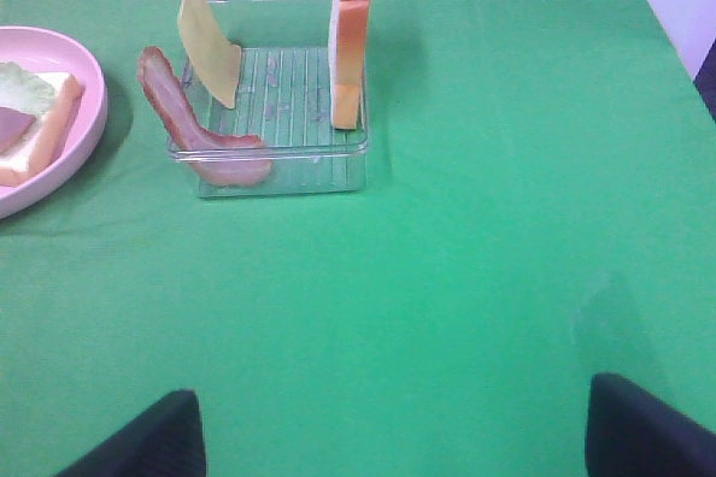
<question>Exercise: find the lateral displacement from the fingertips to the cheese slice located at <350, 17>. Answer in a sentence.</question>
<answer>Lining my fingers up with the cheese slice located at <350, 17> takes a sideways move of 16 mm to the left.</answer>
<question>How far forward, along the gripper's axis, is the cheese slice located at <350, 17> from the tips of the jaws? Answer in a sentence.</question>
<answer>The axial distance from the jaws to the cheese slice located at <350, 17> is 316 mm.</answer>
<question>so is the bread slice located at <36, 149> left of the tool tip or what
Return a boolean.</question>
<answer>true</answer>
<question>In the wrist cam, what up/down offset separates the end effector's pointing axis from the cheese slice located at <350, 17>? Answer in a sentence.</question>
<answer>Measured in the wrist cam image, the cheese slice located at <350, 17>'s vertical distance from the end effector's aim line is 83 mm up.</answer>
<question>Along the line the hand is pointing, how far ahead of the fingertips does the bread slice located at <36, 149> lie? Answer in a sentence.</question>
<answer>Measured along the approach axis, the fingertips are short of the bread slice located at <36, 149> by 341 mm.</answer>
